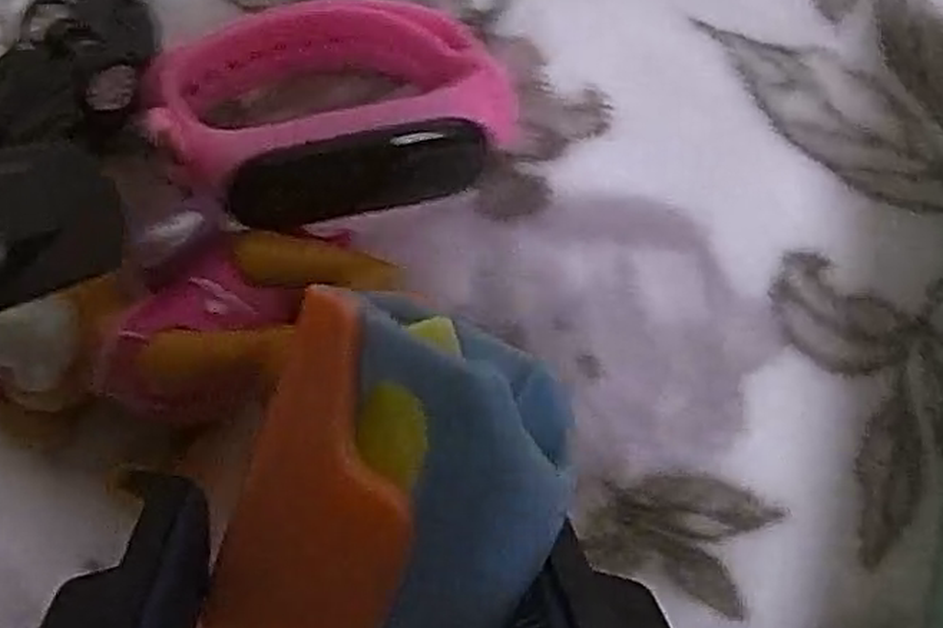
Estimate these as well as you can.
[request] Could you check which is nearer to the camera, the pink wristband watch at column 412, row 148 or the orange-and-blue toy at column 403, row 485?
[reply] orange-and-blue toy
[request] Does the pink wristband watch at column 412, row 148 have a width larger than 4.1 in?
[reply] no
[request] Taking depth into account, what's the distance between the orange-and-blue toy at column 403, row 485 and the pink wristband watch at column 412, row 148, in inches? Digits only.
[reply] 2.5
